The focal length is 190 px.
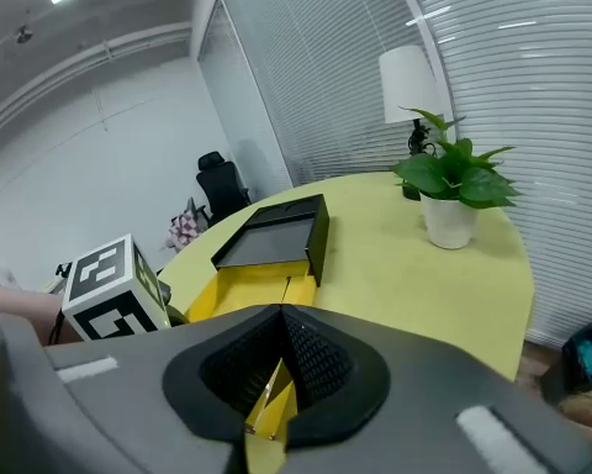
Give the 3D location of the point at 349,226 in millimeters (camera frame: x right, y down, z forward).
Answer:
(132, -24, 452)

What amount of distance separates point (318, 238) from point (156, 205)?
239.5cm

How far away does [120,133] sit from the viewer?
4.757 feet

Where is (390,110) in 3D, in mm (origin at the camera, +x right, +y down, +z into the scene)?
(238, -300, 369)

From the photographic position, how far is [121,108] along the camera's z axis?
4.421ft

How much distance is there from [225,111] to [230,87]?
1.196 ft

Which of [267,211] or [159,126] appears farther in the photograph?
[159,126]

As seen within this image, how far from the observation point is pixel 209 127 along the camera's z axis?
1918 mm

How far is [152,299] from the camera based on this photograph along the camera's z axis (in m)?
0.118

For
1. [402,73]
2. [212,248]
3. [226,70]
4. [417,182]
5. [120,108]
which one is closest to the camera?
[417,182]

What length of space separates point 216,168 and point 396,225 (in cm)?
220.9

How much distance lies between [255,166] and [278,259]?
1651mm

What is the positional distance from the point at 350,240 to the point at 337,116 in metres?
0.694

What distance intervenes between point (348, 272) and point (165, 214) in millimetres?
2436

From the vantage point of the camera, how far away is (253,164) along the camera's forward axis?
176.4 cm

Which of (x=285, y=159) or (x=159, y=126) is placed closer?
(x=285, y=159)

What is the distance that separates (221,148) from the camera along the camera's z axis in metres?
2.071

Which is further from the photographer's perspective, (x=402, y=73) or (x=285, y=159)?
(x=285, y=159)

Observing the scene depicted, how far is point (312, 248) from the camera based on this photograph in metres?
0.303

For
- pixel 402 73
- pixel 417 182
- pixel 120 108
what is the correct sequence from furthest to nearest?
pixel 120 108 → pixel 402 73 → pixel 417 182

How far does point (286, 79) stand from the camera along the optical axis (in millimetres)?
842

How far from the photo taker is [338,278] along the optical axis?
0.320 metres

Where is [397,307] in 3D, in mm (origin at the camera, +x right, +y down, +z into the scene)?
(136, 97, 234)
